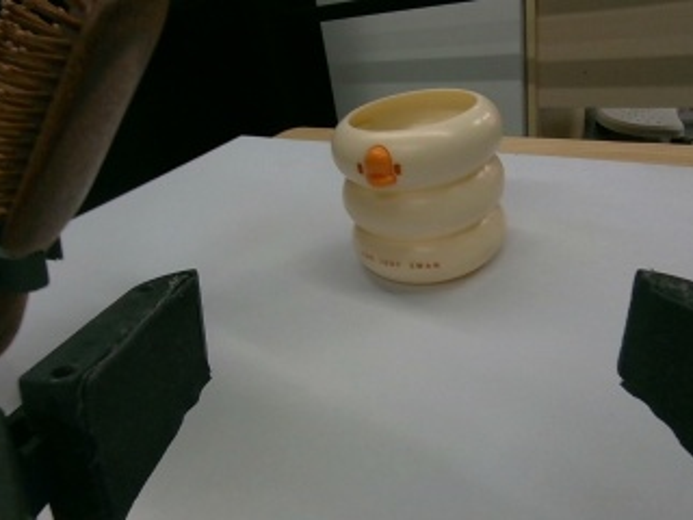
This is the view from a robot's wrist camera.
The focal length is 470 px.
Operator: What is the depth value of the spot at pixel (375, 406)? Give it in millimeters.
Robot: Roughly 225 millimeters from the viewpoint.
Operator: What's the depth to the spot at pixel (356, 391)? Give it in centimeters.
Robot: About 23.6 centimeters from the camera.
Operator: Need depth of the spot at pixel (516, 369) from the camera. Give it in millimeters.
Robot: Roughly 224 millimeters from the viewpoint.
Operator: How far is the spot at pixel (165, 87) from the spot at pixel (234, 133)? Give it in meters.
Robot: Around 0.252 meters, point to point.
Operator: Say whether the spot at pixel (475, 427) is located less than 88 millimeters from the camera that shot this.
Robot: No
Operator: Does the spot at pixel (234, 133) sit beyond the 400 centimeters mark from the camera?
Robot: No
